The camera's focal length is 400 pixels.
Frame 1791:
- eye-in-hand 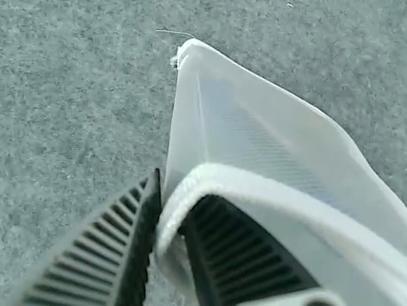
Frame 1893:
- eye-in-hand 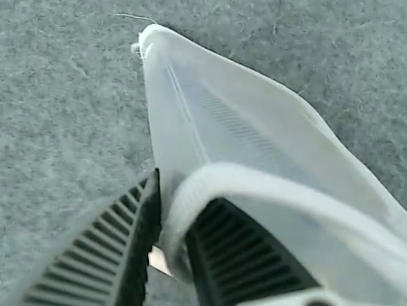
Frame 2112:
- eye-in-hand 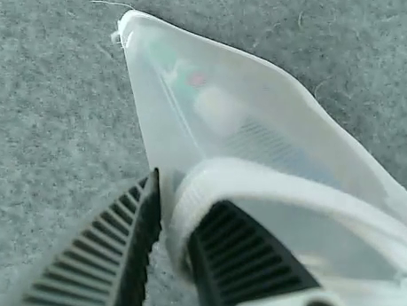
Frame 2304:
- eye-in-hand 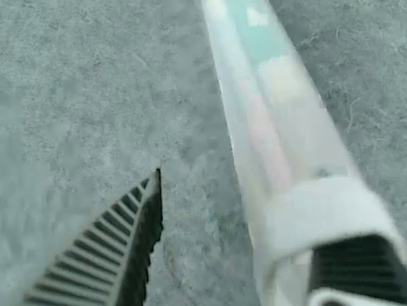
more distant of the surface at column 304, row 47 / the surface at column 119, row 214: The surface at column 304, row 47
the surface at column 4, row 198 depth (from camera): 263 mm
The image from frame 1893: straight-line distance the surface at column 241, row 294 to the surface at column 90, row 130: 206 mm
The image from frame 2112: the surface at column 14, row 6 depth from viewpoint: 274 mm
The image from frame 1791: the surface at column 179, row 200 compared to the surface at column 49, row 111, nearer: The surface at column 179, row 200
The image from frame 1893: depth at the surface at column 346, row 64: 292 mm
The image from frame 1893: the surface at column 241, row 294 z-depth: 84 mm
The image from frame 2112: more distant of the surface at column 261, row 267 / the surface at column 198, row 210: The surface at column 198, row 210
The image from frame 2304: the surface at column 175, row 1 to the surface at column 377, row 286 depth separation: 197 mm
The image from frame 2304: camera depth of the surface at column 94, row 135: 267 mm
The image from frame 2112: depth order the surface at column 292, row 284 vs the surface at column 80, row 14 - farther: The surface at column 80, row 14
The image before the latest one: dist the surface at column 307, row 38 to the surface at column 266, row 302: 250 mm
